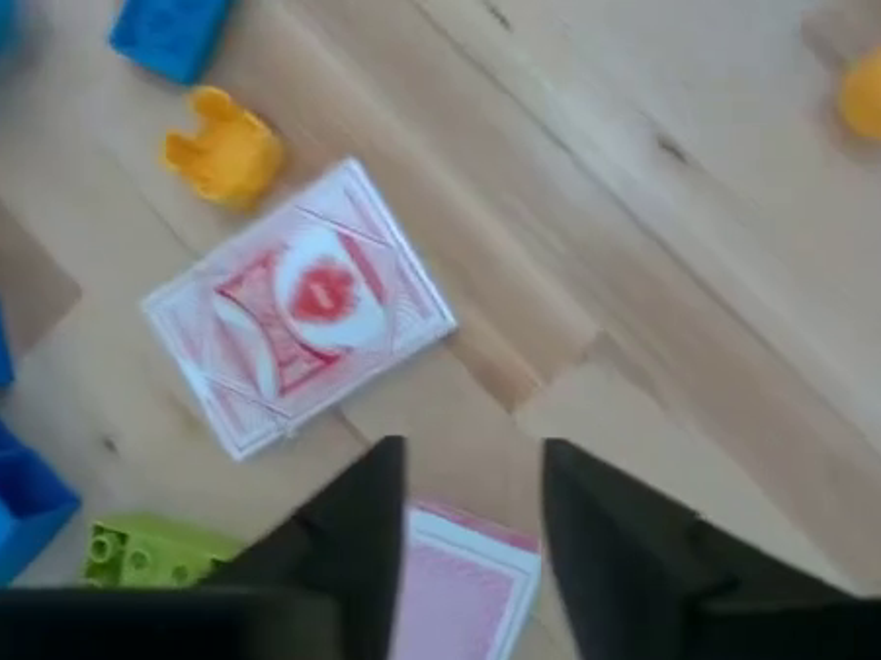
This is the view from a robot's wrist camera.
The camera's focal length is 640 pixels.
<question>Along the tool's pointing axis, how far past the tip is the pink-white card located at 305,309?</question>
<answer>Around 0.110 meters to go.</answer>
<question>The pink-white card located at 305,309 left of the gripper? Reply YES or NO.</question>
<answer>YES.</answer>
